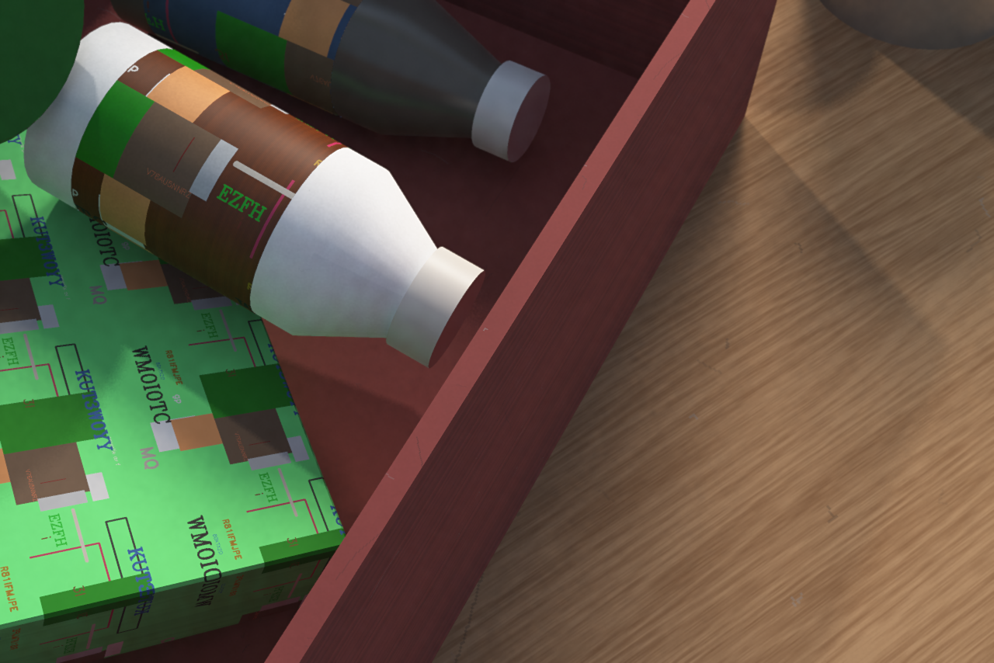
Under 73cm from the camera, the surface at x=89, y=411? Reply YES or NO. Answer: YES.
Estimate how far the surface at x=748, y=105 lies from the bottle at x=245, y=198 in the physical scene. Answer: Close to 20.7cm.
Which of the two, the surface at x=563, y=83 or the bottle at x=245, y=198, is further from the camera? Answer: I'd go with the surface at x=563, y=83.
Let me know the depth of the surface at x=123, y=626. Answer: It's 30.3cm away.
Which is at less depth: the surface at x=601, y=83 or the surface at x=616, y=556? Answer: The surface at x=616, y=556 is nearer the lens.
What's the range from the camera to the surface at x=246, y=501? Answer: Its depth is about 31.6cm.
